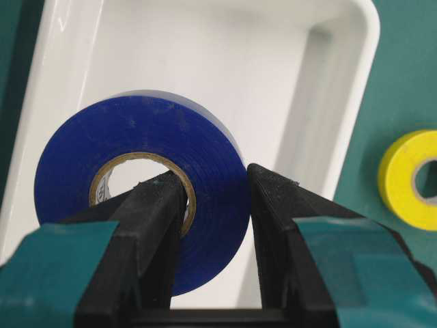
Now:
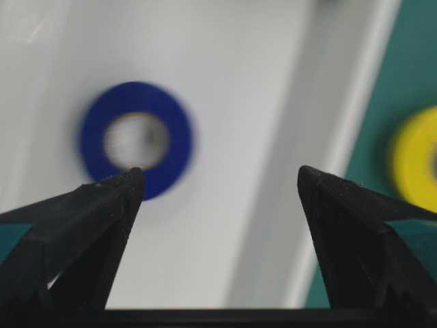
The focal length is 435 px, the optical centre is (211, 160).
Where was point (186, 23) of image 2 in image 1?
[205, 59]
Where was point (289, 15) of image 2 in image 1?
[293, 53]
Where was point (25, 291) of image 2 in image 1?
on the gripper
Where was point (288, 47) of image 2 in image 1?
[292, 80]
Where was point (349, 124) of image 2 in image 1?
[341, 151]
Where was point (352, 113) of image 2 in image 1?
[344, 141]
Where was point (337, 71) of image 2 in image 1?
[333, 104]
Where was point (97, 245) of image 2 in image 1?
on the gripper
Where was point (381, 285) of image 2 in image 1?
on the gripper
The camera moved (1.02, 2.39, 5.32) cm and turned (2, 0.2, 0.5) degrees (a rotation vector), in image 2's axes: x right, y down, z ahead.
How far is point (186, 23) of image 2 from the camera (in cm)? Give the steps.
Same point in image 1: (205, 59)
Lens distortion: small
Corrected for the turn = (205, 59) rotated by (-2, -0.2, -0.5) degrees = (203, 75)
Disparity in y = 75 - 23 = 52 px
Pixels from centre = 75 - 160 = -85 px
Depth = (focal length * move down - pixels from centre * move ahead) / disparity = (435 * 2.39 - (-85) * 5.32) / 52 = (1039.65 - (-452.2)) / 52 = 1491.85 / 52 = 28.7 cm
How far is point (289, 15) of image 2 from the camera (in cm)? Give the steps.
Same point in image 1: (293, 53)
Lens distortion: small
Corrected for the turn = (293, 53) rotated by (-2, -0.2, -0.5) degrees = (290, 68)
Disparity in y = 68 - 15 = 53 px
Pixels from centre = 68 - 160 = -92 px
Depth = (focal length * move down - pixels from centre * move ahead) / disparity = (435 * 2.39 - (-92) * 5.32) / 53 = (1039.65 - (-489.44)) / 53 = 1529.09 / 53 = 28.9 cm
